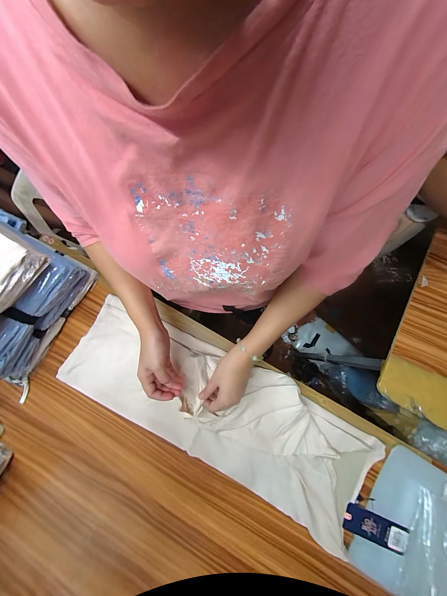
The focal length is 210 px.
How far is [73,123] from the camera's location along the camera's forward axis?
15.3cm

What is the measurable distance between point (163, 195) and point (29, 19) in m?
0.111

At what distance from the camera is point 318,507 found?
399mm

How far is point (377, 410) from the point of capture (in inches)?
21.46

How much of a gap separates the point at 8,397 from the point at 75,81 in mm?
608

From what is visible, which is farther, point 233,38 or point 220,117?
point 220,117

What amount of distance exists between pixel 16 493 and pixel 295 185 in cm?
72.5

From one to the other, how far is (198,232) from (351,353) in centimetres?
135.0

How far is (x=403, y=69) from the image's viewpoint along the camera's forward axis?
11.0 centimetres

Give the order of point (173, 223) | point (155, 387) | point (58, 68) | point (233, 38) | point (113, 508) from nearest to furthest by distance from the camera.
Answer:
point (233, 38)
point (58, 68)
point (173, 223)
point (155, 387)
point (113, 508)

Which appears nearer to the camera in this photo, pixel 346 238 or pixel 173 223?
pixel 173 223

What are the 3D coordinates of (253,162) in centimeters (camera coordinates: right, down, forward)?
(2.2, -9.8, 15.3)

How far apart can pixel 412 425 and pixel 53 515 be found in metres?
0.762

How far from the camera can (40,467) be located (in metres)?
0.436

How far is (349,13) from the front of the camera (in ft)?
0.341

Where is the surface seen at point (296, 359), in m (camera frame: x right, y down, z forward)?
(0.450, 0.379, 1.304)

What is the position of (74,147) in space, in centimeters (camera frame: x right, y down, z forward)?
(-11.9, -12.0, 16.9)

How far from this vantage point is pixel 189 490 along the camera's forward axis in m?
0.413

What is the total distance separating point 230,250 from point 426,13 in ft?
0.560

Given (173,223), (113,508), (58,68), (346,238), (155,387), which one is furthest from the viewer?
(113,508)

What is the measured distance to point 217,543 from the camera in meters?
0.398

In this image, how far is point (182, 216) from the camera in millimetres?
210

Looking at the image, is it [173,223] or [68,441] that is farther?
[68,441]
